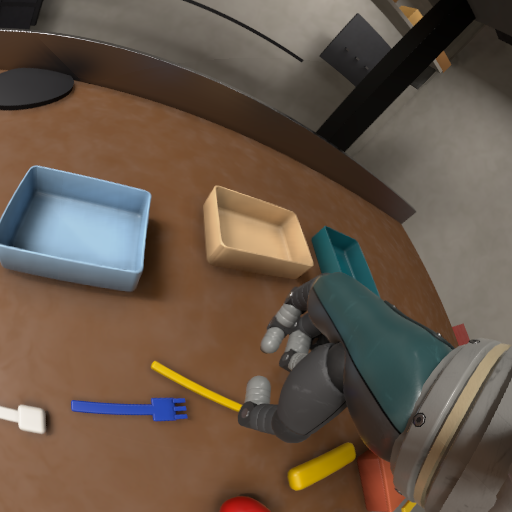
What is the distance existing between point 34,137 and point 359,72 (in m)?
4.02

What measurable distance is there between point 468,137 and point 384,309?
4784 mm

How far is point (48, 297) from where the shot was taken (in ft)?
0.69

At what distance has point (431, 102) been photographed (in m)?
3.34

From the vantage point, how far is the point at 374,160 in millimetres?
4460

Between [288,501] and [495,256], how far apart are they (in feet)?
12.97

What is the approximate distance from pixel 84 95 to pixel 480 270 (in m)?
4.22

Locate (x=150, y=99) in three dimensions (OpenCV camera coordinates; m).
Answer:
(-0.286, -0.425, 0.552)

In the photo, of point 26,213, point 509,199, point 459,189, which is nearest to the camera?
point 26,213

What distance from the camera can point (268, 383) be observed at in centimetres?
14.9

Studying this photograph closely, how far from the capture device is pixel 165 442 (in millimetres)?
199

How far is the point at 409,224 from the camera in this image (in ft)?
12.13

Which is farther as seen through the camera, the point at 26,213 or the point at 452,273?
the point at 452,273

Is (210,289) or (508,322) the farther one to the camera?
(508,322)

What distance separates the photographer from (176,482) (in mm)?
175

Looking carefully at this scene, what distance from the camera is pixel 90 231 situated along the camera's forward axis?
28.0cm

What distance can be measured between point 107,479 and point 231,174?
57.1cm

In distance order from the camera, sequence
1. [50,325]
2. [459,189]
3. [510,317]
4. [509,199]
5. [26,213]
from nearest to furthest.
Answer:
[50,325] < [26,213] < [510,317] < [509,199] < [459,189]

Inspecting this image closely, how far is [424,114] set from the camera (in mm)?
3488

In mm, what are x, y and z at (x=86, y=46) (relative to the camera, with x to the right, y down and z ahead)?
(-419, -518, 366)

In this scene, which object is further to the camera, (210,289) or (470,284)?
(470,284)

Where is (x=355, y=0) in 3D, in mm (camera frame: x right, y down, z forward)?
(1503, -3858, 2177)

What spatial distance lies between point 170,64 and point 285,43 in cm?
364.9
